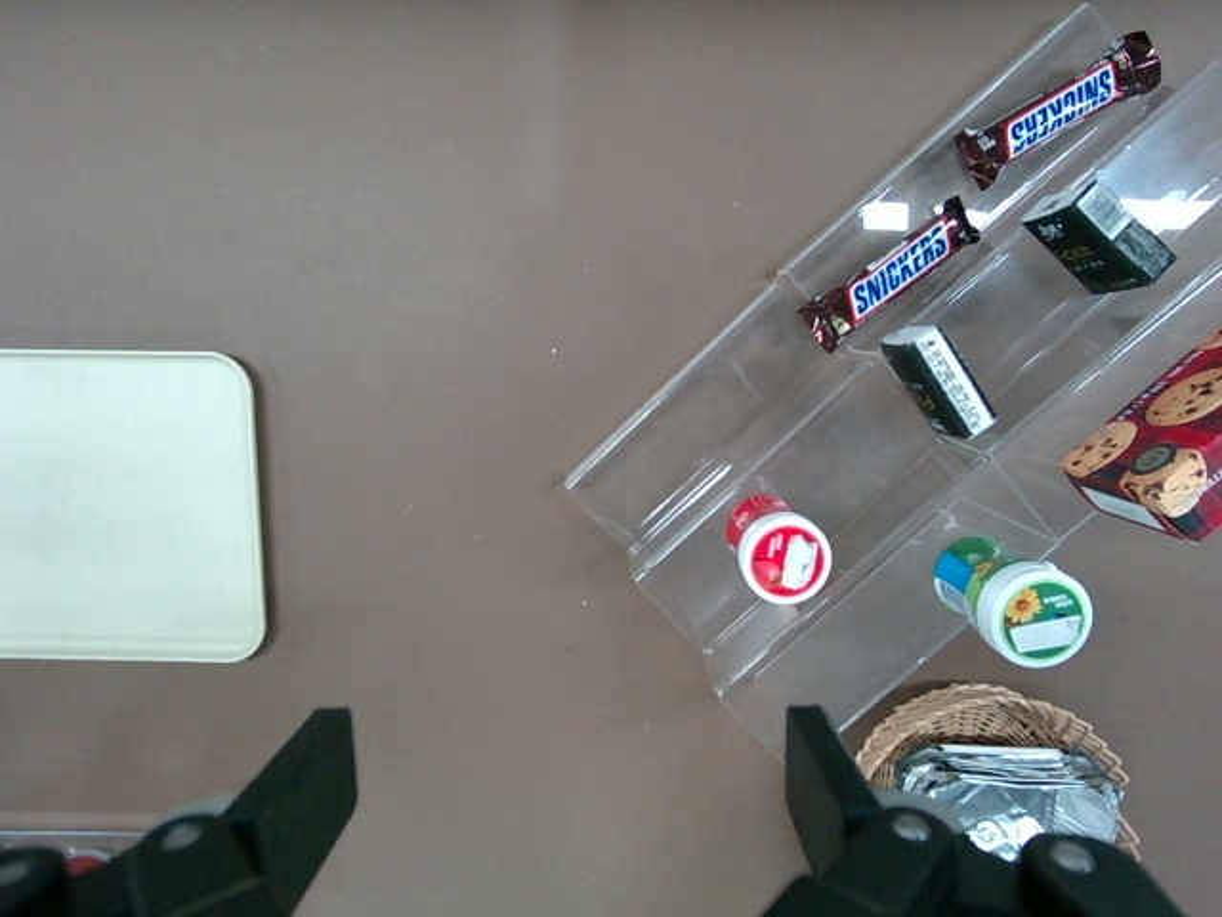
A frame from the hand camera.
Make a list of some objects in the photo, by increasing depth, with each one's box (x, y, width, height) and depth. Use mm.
- white round container: [934, 537, 160, 132], 378 mm
- red and white container: [727, 493, 105, 111], 406 mm
- chocolate candy bar: [880, 325, 117, 114], 439 mm
- chocolate candy bar: [798, 197, 182, 155], 513 mm
- clear plastic organizer: [565, 6, 657, 747], 597 mm
- wicker basket: [857, 684, 283, 176], 614 mm

